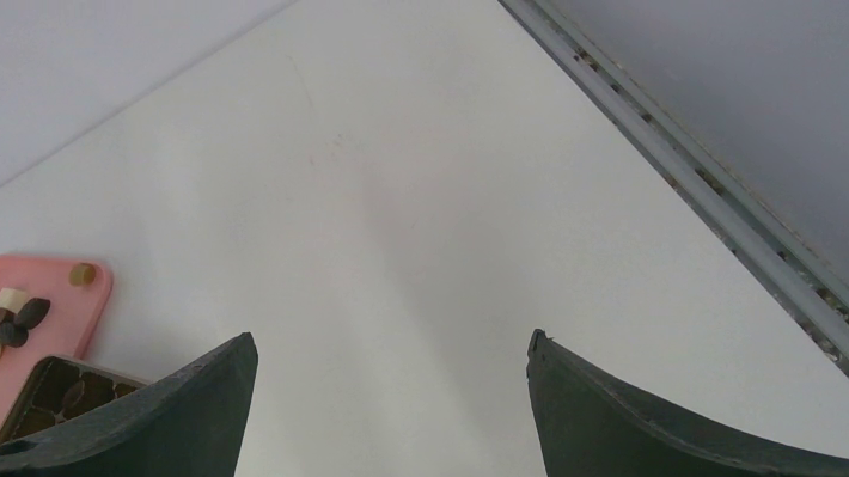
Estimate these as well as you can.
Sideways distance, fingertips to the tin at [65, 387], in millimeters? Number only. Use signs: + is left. 285
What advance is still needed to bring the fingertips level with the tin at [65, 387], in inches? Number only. 5.1
